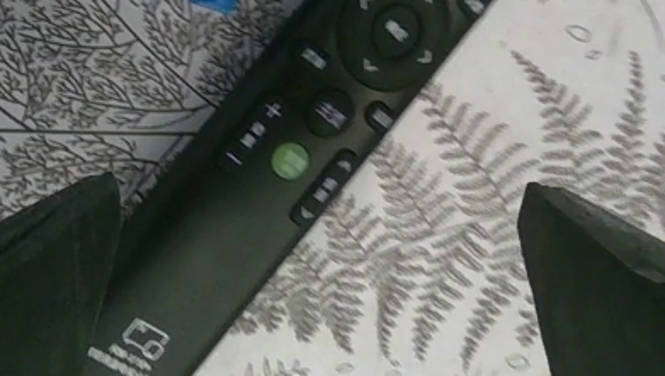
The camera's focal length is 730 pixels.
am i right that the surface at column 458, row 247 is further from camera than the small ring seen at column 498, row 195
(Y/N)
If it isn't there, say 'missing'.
missing

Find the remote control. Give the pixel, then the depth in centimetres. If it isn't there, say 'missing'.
column 335, row 96, 17.1 centimeters

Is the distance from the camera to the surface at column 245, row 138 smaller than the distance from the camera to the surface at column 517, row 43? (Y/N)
Y

